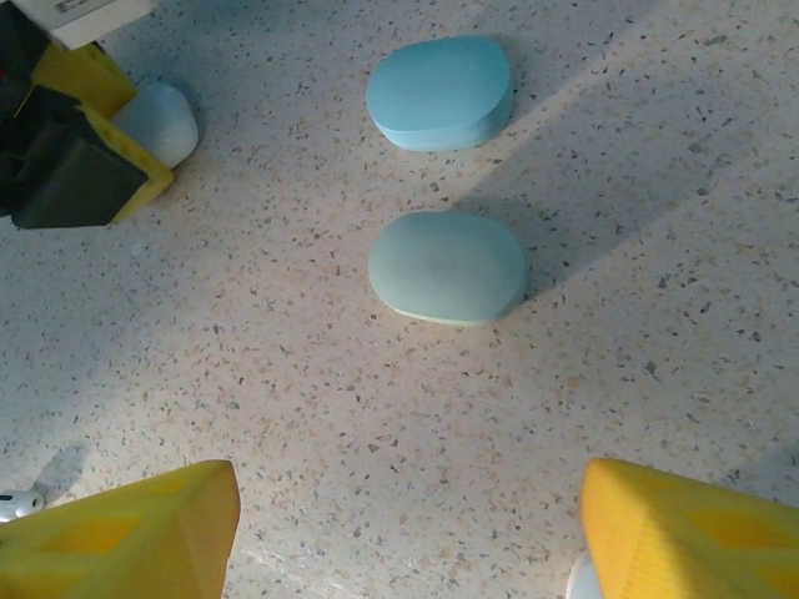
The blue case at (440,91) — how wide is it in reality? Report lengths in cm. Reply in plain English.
The blue case at (440,91) is roughly 5.9 cm across.

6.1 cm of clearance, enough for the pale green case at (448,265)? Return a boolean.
true

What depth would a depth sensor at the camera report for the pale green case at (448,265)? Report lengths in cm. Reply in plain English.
In this image, the depth of the pale green case at (448,265) is roughly 17.6 cm.

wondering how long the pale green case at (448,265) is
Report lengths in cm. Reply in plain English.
The maximum extent of the pale green case at (448,265) is roughly 5.9 cm.

